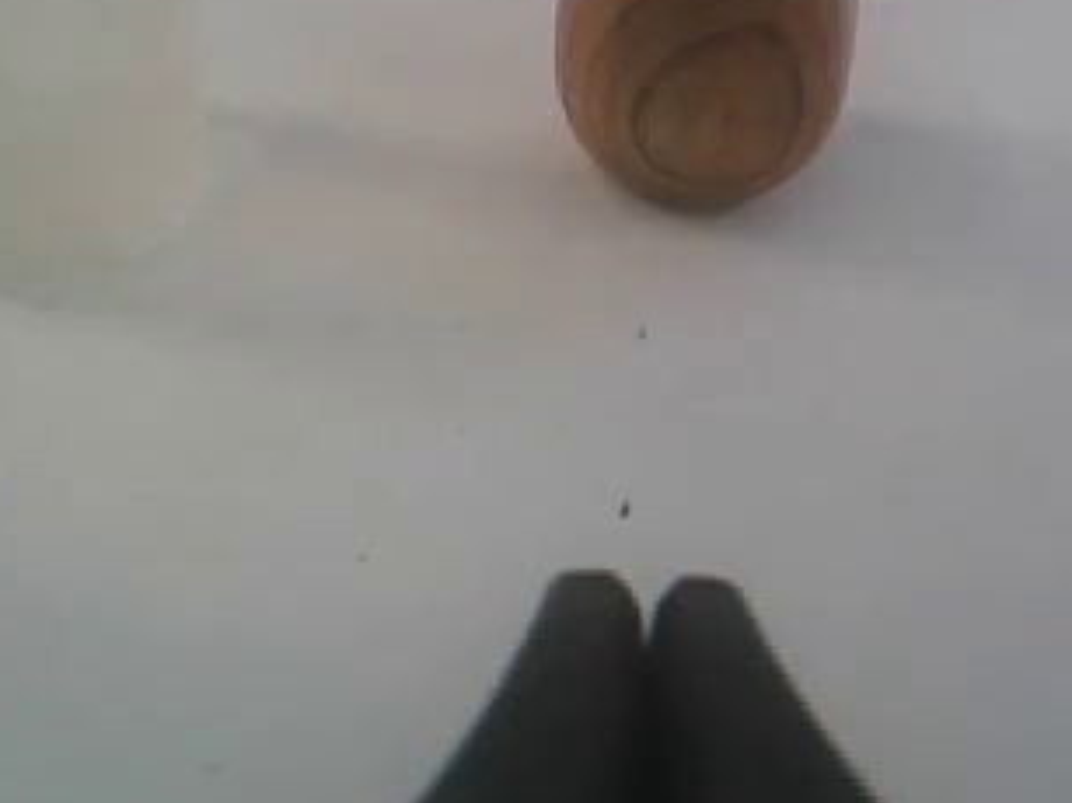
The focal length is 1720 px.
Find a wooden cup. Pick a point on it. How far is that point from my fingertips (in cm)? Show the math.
Where the fingertips would meet: pixel (650, 771), depth ≈ 12.0 cm
Wooden cup: pixel (703, 12), depth ≈ 38.8 cm
Ahead = object depth - fingertip depth = 38.8 - 12.0 = 26.8 cm
Right of the fingertips ≈ 1.5 cm
Down from the fingertips ≈ -9.6 cm
Total distance = √(ahead² + right² + down²) = √(26.8² + 1.5² + (-9.6)²) = 28.5 cm
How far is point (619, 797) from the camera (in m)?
0.089
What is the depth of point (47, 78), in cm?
36.3
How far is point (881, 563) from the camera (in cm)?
34.2
